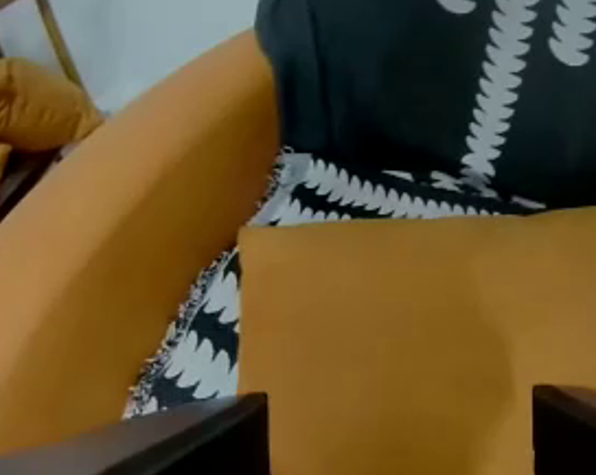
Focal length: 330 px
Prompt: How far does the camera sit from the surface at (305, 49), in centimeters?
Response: Somewhere near 33.6 cm.

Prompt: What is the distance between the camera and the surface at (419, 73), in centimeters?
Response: Roughly 30.1 cm from the viewpoint.

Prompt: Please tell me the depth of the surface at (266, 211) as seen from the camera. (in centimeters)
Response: 35.9 cm, roughly.

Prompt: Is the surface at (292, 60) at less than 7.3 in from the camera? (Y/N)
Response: N

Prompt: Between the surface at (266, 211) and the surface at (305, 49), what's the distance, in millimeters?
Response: About 179 mm apart.

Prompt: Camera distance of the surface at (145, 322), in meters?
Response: The depth is 0.270 m.

